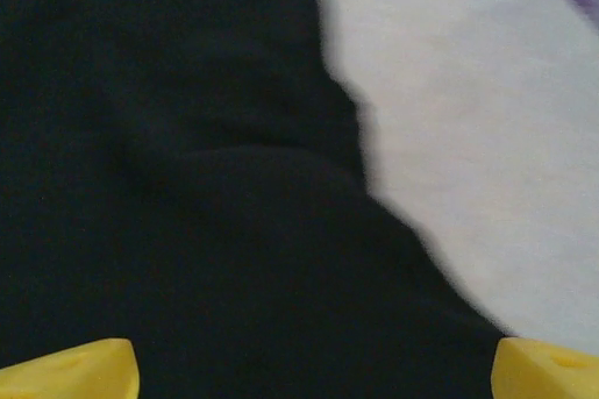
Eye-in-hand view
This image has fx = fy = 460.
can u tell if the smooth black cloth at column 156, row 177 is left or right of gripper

left

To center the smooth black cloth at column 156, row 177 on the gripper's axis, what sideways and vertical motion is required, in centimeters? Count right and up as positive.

[-10.4, -5.3]

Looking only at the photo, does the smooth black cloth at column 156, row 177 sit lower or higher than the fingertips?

higher

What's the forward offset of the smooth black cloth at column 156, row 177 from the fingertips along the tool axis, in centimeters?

21.1

